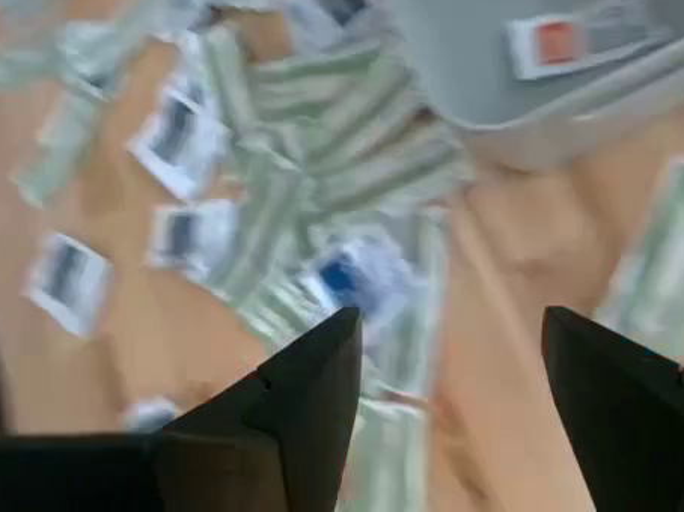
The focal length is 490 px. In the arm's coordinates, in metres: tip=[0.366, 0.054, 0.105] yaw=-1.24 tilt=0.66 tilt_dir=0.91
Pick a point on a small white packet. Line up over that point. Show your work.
Small white packet: at (70, 270)
Going straight down, the gripper lands at: (539, 328)
Error right in the picture ≈ -0.281 m
Error up in the picture ≈ 0.033 m
Picture right, in the arm's axes = (cos(yaw), sin(yaw)) = (cos(-1.24), sin(-1.24)) = (0.325, -0.946)
Picture up, in the arm's axes = (-sin(yaw), cos(yaw)) = (0.946, 0.325)
Move = error right × picture right + error up × picture up = -0.281 × (0.325, -0.946) + 0.033 × (0.946, 0.325) = (-0.060, 0.277) m
New position = tip + move = (0.366, 0.054) + (-0.060, 0.277) = (0.306, 0.331) m
Length of the move = √((-0.060)² + 0.277²) = 0.283 m
Already lined up (within 0.02 m)? 0.283 ≥ 0.02, so no
